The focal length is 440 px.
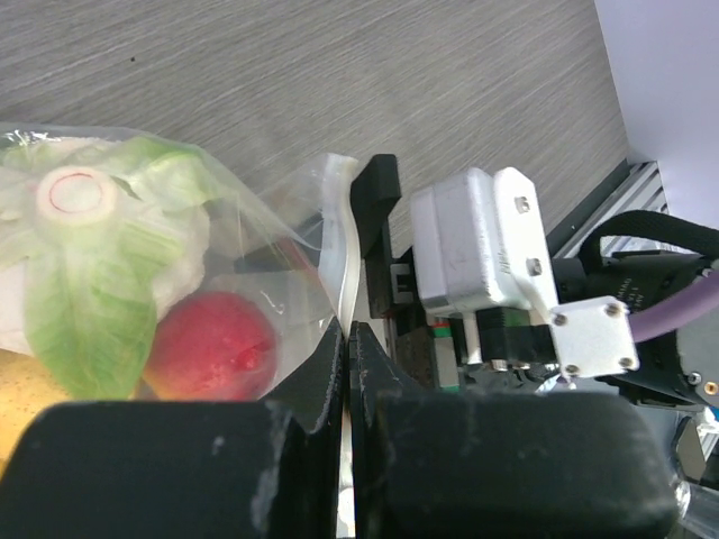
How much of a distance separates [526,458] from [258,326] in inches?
8.48

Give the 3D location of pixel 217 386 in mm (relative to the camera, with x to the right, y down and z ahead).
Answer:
(-75, 60, 231)

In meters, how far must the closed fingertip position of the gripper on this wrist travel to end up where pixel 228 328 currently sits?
0.108

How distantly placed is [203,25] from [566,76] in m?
0.426

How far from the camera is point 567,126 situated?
0.533 m

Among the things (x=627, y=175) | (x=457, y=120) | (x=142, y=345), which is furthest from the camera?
(x=627, y=175)

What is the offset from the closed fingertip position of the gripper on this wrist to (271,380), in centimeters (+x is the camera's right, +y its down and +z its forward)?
(-4.6, 4.1, 9.3)

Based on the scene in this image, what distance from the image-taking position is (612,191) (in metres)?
0.615

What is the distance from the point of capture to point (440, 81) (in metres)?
0.418

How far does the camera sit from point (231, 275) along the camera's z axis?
239 millimetres

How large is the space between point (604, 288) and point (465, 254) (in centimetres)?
9.3

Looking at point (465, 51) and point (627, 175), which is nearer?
point (465, 51)

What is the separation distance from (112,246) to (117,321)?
3.5 cm

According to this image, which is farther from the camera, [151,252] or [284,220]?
[284,220]

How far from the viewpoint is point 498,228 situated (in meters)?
0.123

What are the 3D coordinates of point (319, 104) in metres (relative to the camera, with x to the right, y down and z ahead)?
(-0.033, -0.133, 0.351)

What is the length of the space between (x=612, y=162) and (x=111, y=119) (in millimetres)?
595

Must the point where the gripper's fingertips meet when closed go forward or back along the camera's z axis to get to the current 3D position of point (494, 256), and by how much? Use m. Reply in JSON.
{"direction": "back", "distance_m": 0.030}

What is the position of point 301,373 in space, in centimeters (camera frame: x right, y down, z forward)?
(-1.3, 2.2, 9.7)

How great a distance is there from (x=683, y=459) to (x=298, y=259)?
0.860m

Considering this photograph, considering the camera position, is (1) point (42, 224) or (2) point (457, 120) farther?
(2) point (457, 120)

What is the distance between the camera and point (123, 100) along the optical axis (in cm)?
27.6

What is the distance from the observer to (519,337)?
0.409 feet

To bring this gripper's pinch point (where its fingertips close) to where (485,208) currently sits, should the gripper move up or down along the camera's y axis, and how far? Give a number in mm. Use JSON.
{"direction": "up", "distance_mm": 36}

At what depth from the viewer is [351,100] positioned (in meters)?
0.366

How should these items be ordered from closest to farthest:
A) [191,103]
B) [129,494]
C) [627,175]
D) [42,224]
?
[129,494]
[42,224]
[191,103]
[627,175]

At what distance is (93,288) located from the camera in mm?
197
